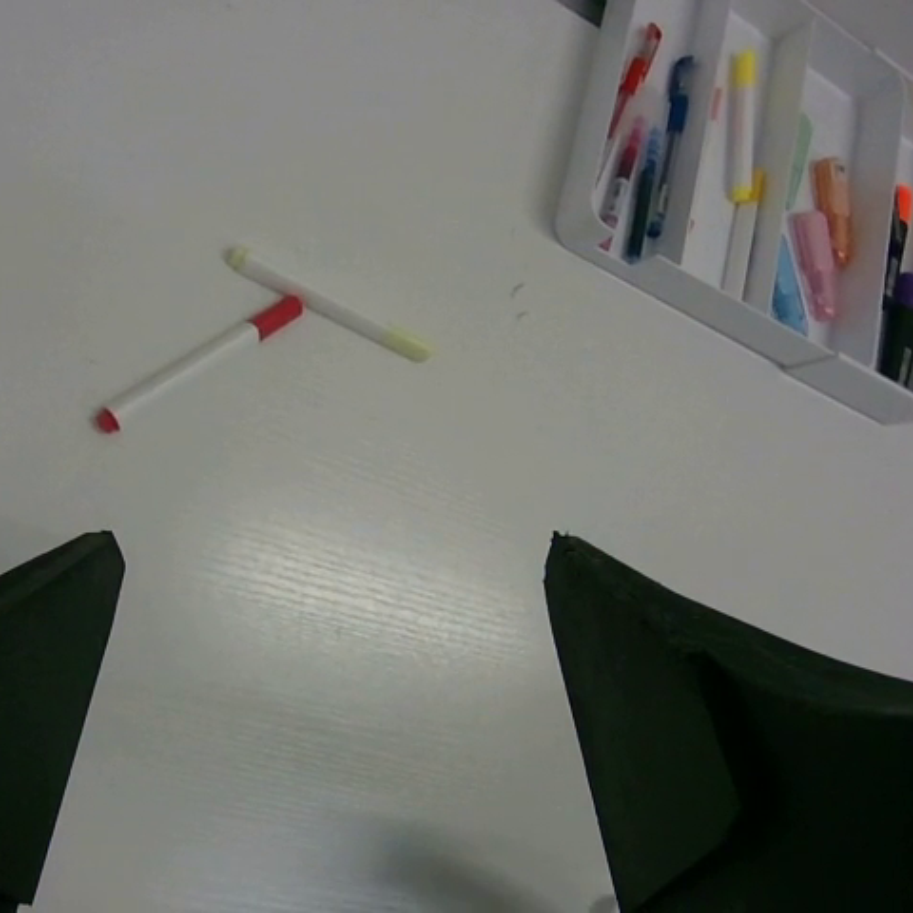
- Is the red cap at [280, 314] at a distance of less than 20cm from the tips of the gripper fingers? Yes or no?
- no
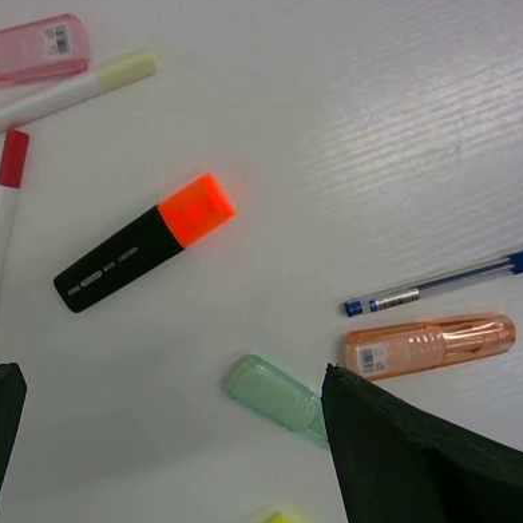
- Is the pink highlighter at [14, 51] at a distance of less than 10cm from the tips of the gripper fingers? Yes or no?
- no
